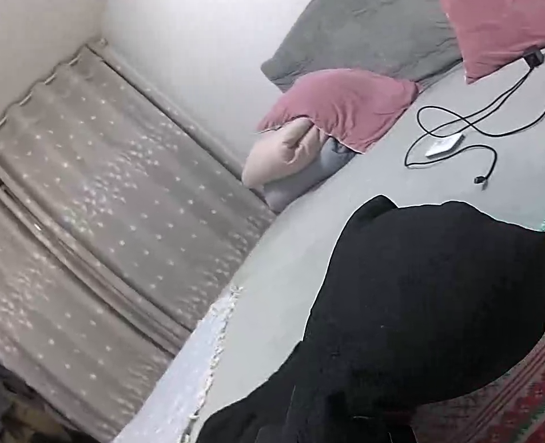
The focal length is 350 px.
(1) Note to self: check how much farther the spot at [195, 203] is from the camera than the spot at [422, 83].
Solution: 44.2 in
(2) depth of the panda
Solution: I don't see the panda anywhere in the frame.
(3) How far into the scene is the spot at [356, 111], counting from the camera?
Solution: 53.1 in
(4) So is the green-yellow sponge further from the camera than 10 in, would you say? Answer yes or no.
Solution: I can't find the green-yellow sponge in this picture.
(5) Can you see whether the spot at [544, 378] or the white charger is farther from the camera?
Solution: the white charger
